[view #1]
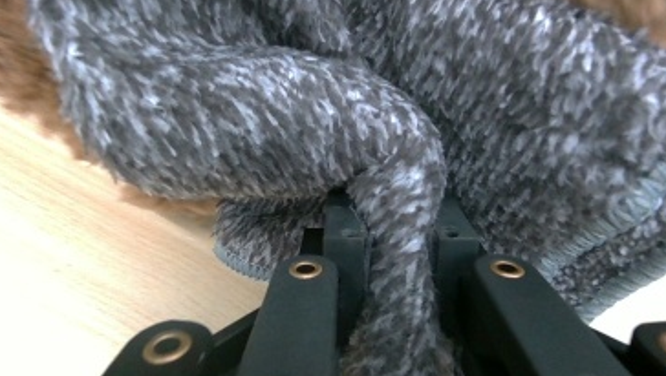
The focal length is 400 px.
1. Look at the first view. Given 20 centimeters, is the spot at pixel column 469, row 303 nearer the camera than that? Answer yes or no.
yes
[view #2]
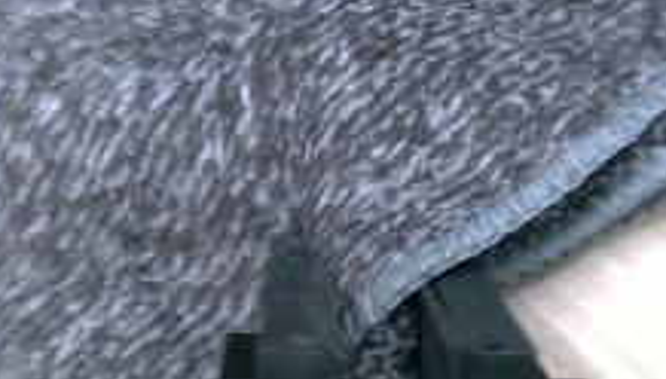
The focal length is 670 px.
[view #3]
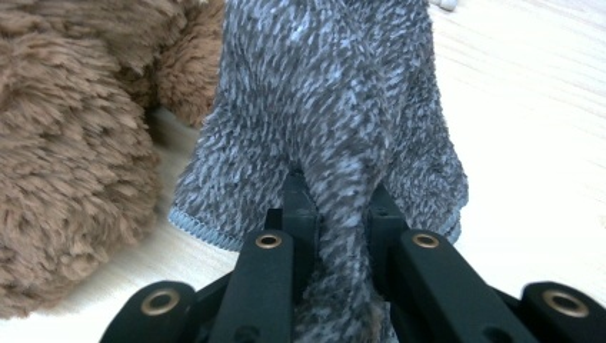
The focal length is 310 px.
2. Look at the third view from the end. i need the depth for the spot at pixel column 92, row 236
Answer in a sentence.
Seen from the camera, the spot at pixel column 92, row 236 lies at a depth of 14.4 centimeters.
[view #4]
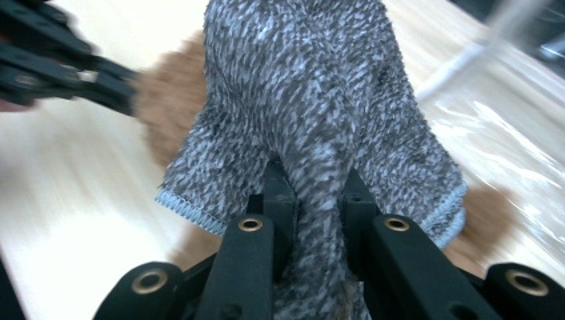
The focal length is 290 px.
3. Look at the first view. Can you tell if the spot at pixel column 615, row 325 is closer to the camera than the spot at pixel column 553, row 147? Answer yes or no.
no
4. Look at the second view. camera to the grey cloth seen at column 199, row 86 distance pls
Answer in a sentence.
As far as I can tell, the grey cloth seen at column 199, row 86 is 10.4 centimeters from the camera.
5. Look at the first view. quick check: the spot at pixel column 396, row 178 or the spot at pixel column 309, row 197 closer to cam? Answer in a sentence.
Checking the spot at pixel column 396, row 178 against the spot at pixel column 309, row 197, the one with less depth is the spot at pixel column 396, row 178.
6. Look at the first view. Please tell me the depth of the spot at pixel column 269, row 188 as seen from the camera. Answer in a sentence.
The scene depth at the spot at pixel column 269, row 188 is 9.2 centimeters.
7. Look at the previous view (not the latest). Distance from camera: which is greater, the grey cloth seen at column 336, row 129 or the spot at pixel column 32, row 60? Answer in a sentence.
Checking the grey cloth seen at column 336, row 129 against the spot at pixel column 32, row 60, the farther from the camera turns out to be the spot at pixel column 32, row 60.
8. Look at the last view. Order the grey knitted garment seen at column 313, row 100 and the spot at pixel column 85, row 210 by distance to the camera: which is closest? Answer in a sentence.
Of the two, the grey knitted garment seen at column 313, row 100 and the spot at pixel column 85, row 210, the one nearest the camera is the grey knitted garment seen at column 313, row 100.
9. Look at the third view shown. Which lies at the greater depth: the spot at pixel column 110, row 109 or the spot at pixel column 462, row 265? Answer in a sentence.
When the spot at pixel column 110, row 109 and the spot at pixel column 462, row 265 are compared by camera distance, the farther is the spot at pixel column 110, row 109.
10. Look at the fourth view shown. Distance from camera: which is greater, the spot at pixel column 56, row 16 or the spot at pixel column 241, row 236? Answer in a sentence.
Looking at the spot at pixel column 56, row 16 and the spot at pixel column 241, row 236, the one further back is the spot at pixel column 56, row 16.
